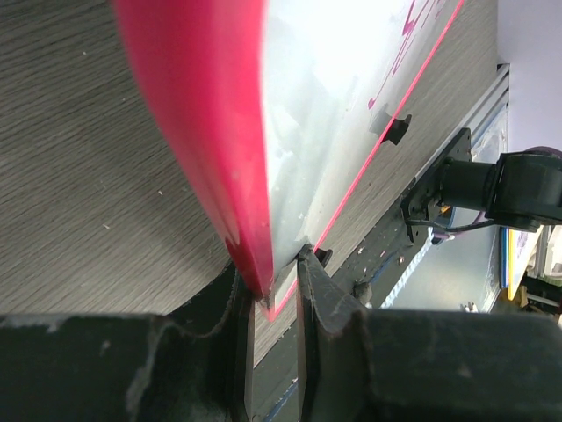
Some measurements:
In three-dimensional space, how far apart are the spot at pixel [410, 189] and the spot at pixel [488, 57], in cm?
around 29.1 centimeters
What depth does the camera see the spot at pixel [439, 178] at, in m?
around 0.453 meters
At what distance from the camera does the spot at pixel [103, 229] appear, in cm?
around 18.1 centimeters
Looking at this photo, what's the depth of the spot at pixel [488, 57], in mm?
around 533 millimeters
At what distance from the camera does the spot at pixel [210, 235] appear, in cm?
around 22.9 centimeters
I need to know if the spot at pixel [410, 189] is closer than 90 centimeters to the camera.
yes
